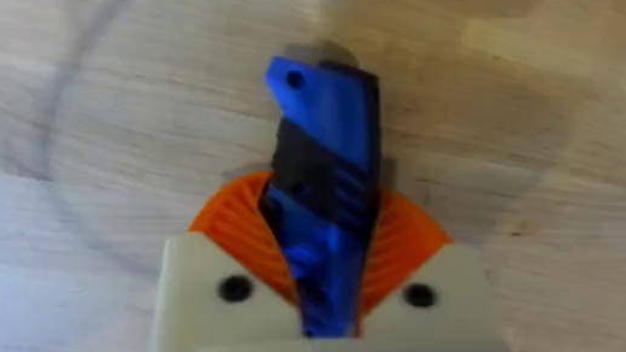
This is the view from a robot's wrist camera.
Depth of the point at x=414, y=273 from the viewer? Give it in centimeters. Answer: Approx. 14.6 centimeters.
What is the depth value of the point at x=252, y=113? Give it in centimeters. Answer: Approx. 19.3 centimeters.
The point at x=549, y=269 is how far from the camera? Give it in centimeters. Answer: Approx. 23.5 centimeters.
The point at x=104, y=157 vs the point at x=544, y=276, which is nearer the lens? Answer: The point at x=104, y=157.
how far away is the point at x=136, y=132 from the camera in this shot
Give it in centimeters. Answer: Approx. 19.1 centimeters.
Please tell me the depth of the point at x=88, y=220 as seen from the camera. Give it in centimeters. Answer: Approx. 20.3 centimeters.
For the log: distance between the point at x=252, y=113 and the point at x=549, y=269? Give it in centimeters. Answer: Approx. 17.8 centimeters.
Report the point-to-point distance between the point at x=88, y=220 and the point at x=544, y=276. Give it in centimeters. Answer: Approx. 23.3 centimeters.
